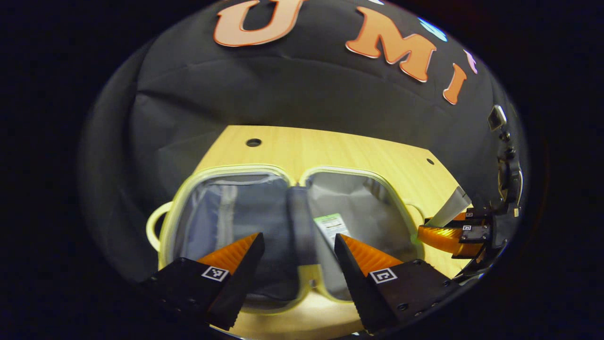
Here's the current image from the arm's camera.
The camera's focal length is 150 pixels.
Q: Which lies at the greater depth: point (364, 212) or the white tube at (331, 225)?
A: Between the white tube at (331, 225) and point (364, 212), the one that lies farther from the camera is point (364, 212).
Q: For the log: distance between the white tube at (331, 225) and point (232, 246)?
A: Taking depth into account, the white tube at (331, 225) and point (232, 246) are 20.1 centimeters apart.
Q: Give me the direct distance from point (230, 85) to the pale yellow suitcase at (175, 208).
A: The Euclidean distance from point (230, 85) to the pale yellow suitcase at (175, 208) measures 47.7 centimeters.
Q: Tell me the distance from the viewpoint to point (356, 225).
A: Measured from the camera, point (356, 225) is 27.7 centimeters away.
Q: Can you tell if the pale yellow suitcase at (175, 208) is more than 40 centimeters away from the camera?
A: no
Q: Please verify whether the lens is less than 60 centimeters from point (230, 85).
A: yes
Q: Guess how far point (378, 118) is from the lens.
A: In this image, the depth of point (378, 118) is roughly 55.4 centimeters.
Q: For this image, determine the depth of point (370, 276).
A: The photo places point (370, 276) at a depth of 6.0 centimeters.
